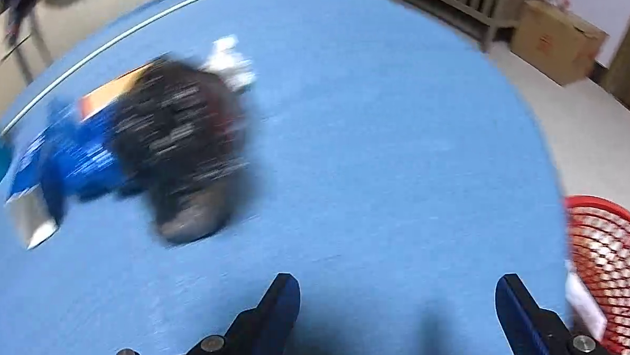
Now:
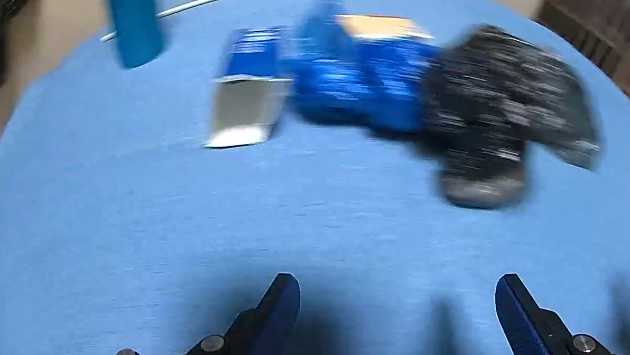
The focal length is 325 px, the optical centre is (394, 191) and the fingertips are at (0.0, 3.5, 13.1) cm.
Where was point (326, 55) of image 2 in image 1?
[70, 144]
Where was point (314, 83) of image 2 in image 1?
[61, 176]
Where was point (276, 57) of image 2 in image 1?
[39, 164]
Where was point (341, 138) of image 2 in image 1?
[101, 207]
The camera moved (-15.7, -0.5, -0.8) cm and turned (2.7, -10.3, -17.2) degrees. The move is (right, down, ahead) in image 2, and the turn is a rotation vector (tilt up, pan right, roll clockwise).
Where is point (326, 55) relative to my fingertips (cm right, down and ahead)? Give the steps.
Same point in image 1: (70, 144)
Lens distortion: too large to triangulate
Depth by eye ≈ 20.5 cm
Right of the camera ≈ -4.7 cm
Down from the camera ≈ -9.3 cm
From the fingertips = (right, down, depth) - fingertips = (-4.7, -9.3, 20.5) - (0.0, 3.5, 13.1) = (-4.7, -12.8, 7.4) cm
Between the fingers? no
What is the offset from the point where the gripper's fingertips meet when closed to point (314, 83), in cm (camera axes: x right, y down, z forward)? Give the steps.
Same point in image 1: (61, 176)
Lens distortion: too large to triangulate
Depth by eye ≈ 20.2 cm
Right of the camera ≈ -5.3 cm
Down from the camera ≈ -7.1 cm
From the fingertips = (right, down, depth) - fingertips = (-5.3, -7.1, 20.2) - (0.0, 3.5, 13.1) = (-5.3, -10.6, 7.1) cm
Between the fingers? no
